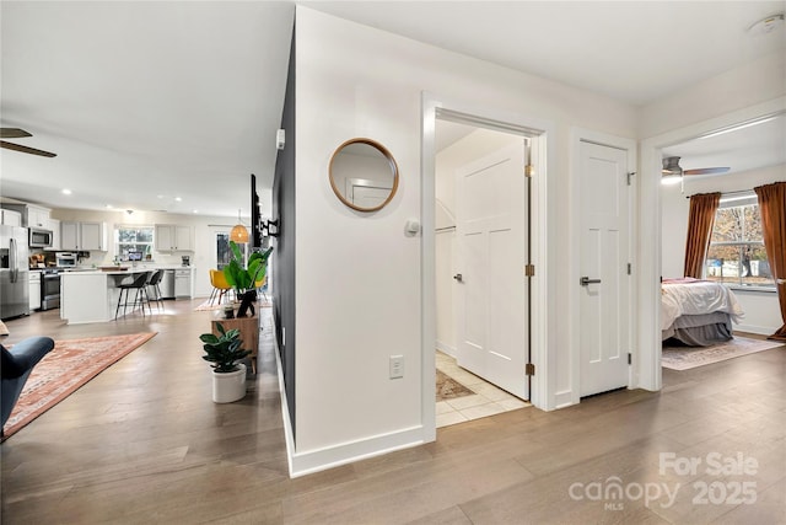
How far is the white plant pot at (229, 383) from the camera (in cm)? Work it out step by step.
Opposite edges: (238, 365), (238, 401)
Physical span: about 28.6 cm
Span in the image = 401 - 365 = 36 px
Focal length: about 320 px
Depth = focal length * physical span / span in the image = 320 * 28.6 / 36 = 254.2 cm
